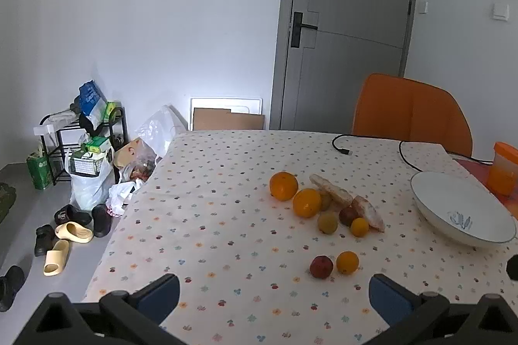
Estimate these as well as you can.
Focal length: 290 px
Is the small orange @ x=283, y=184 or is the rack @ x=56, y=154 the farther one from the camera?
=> the rack
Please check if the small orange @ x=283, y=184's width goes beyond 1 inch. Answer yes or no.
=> yes
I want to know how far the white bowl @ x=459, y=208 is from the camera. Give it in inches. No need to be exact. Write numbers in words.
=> eighteen inches
